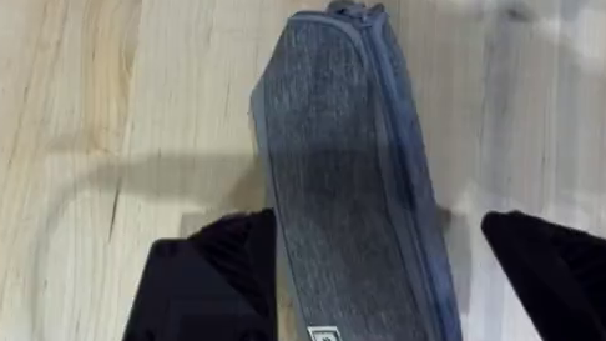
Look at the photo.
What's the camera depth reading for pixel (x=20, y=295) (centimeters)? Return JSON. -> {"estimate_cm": 25.7}
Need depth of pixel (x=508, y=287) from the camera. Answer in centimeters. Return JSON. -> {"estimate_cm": 29.5}
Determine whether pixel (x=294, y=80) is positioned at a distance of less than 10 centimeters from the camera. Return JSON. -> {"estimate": false}
